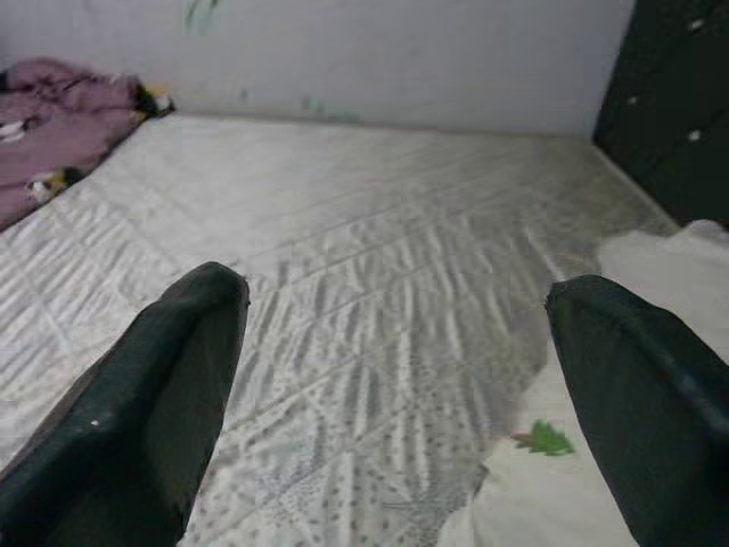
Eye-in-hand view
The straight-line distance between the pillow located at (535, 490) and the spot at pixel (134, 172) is 1009 millimeters.
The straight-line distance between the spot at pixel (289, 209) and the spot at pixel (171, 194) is 256 millimeters.
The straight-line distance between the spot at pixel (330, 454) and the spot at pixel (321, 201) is 572 millimeters.
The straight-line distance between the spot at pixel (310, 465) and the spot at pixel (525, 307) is 414 millimeters.
